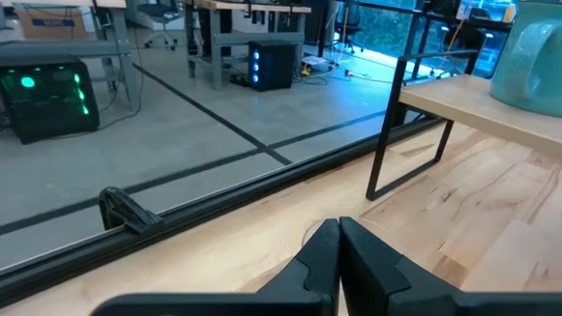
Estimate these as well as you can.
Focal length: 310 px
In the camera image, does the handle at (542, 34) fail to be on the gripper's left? Yes
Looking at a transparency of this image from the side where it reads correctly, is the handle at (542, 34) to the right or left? Right
